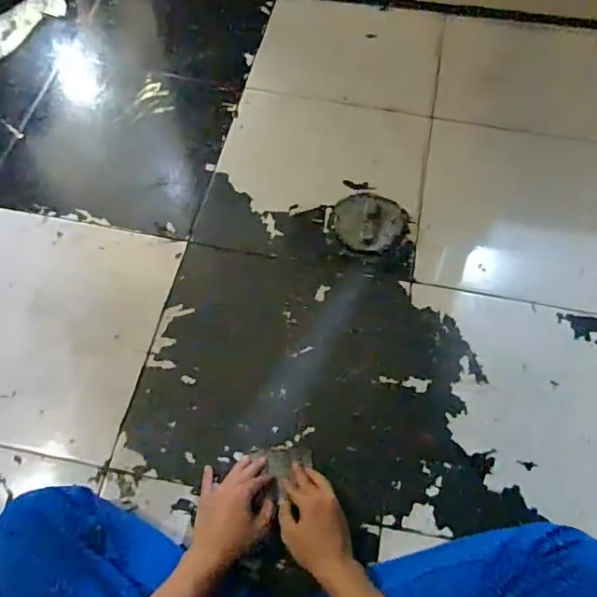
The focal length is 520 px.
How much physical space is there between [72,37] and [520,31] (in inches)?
41.95

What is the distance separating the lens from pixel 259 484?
2.369ft

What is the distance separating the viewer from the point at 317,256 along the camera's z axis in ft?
3.08

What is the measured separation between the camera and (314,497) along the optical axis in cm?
68.9

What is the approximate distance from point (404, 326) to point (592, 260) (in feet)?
1.55

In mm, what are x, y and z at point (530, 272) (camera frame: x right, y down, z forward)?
(511, -56, 1132)

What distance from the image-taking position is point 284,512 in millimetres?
683

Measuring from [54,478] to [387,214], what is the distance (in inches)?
27.81

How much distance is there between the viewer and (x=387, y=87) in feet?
3.99

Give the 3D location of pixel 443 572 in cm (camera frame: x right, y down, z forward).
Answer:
(16.4, 31.0, 57.5)

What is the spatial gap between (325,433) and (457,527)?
0.23 metres

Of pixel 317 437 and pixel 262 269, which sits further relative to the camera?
pixel 262 269

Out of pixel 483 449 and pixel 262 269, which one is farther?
pixel 262 269

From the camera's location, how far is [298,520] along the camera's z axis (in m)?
0.66

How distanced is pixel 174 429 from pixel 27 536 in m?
0.23

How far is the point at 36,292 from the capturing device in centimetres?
91.7

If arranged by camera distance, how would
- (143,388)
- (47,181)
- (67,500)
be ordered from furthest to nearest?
(47,181) > (143,388) > (67,500)

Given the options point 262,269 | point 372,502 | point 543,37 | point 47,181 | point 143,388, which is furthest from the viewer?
point 47,181

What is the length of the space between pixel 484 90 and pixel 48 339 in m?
0.99

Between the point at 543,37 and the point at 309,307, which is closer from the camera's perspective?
the point at 309,307

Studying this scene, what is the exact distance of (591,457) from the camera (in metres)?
0.77

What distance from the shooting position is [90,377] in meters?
0.85

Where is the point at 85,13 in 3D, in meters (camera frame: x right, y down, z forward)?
(-0.537, -0.717, 1.344)
